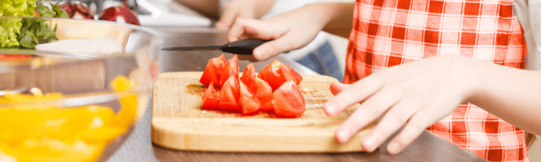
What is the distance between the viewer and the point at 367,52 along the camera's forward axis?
1115mm

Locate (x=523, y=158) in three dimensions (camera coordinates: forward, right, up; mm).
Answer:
(995, 527, -161)

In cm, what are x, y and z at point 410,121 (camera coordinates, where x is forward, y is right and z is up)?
(60, 18, -5)

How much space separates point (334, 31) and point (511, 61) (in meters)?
0.52

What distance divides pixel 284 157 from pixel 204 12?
2.06 m

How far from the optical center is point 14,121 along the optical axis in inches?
13.6

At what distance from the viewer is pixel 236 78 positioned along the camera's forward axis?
68cm

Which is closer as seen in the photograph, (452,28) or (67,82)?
(67,82)

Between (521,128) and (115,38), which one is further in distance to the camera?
(521,128)

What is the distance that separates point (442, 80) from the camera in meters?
0.64

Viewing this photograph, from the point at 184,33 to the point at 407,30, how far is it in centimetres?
76

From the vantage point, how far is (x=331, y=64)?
1960mm

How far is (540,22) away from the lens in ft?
2.76

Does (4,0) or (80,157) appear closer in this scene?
(80,157)

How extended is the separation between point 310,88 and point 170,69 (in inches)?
14.0

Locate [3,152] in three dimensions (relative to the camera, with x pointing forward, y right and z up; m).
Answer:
(0.35, -0.20, -0.05)

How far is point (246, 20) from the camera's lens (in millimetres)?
1128

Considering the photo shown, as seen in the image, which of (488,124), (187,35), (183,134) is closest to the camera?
(183,134)

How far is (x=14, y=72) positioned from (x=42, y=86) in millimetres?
30

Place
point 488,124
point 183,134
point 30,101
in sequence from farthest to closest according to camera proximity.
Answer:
point 488,124 → point 183,134 → point 30,101

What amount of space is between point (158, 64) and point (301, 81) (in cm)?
40

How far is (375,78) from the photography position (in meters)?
0.61

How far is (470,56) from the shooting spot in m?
0.99
